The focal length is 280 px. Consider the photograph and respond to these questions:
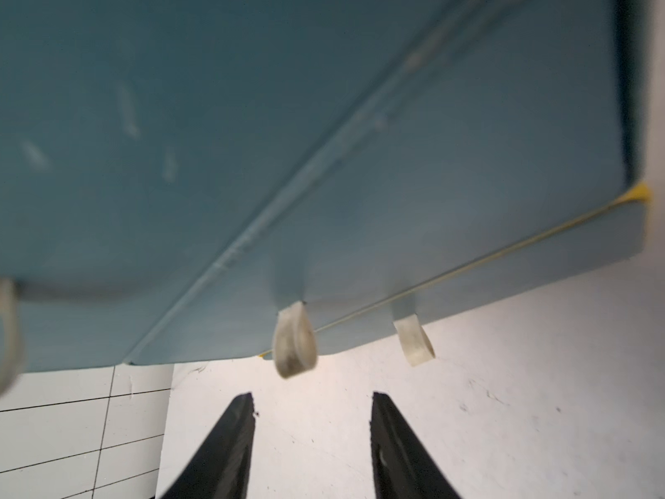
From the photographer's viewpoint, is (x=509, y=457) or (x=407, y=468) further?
(x=509, y=457)

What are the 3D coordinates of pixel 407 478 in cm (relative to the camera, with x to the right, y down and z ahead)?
(1.7, 4.9, 6.5)

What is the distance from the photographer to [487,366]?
0.518 ft

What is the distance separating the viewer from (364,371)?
0.697 ft

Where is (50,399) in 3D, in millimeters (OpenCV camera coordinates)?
(-476, 236, 432)

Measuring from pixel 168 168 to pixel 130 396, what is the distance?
66.5 cm

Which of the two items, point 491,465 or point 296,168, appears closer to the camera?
point 296,168

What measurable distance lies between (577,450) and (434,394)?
0.207ft

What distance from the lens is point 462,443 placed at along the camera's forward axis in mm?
159

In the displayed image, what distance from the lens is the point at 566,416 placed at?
0.437 feet

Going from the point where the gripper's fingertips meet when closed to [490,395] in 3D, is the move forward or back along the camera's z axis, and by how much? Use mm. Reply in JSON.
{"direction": "forward", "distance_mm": 60}

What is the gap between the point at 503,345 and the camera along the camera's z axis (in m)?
0.155

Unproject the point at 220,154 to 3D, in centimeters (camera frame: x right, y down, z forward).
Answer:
(-1.5, -1.2, 3.7)

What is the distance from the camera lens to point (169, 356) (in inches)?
5.16

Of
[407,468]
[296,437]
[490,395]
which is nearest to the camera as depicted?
[407,468]

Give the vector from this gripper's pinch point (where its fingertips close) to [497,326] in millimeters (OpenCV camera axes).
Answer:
(95, -12, 63)

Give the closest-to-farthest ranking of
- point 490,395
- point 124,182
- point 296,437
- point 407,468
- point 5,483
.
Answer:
point 124,182 → point 407,468 → point 490,395 → point 296,437 → point 5,483

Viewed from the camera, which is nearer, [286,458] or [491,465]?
[491,465]

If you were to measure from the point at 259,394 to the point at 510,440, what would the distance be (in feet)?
0.787

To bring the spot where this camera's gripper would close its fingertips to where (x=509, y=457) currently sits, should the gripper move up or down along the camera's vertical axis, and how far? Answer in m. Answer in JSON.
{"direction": "down", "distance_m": 0.044}

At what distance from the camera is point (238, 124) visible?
35 mm

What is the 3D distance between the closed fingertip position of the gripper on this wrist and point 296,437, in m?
0.192

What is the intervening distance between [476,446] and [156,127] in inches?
7.55

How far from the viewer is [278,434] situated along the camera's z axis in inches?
10.62

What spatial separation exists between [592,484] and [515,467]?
27 mm

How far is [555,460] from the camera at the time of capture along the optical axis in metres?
0.133

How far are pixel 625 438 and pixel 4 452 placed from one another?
712mm
